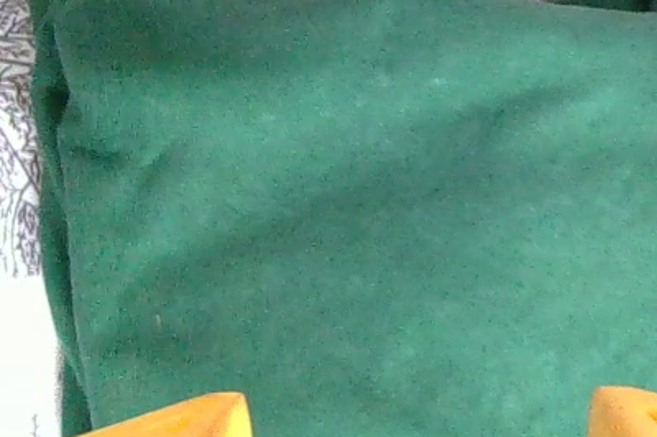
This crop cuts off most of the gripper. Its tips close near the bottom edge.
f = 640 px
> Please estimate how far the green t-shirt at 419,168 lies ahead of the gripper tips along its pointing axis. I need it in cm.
8.1cm
